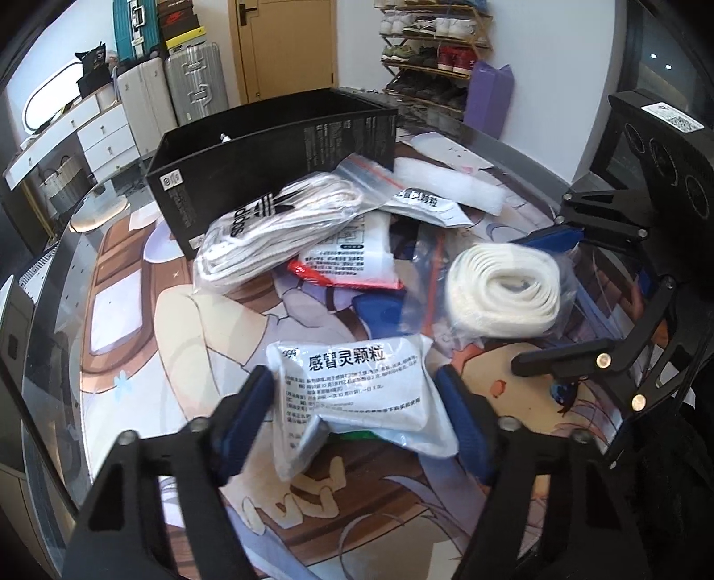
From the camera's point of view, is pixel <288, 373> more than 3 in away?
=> yep
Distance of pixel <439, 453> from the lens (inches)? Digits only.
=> 3.5
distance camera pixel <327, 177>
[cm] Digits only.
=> 15.0
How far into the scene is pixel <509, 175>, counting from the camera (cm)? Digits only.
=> 26.0
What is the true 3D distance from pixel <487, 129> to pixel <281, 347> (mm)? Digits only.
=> 1528
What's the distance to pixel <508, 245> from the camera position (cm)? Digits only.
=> 15.2
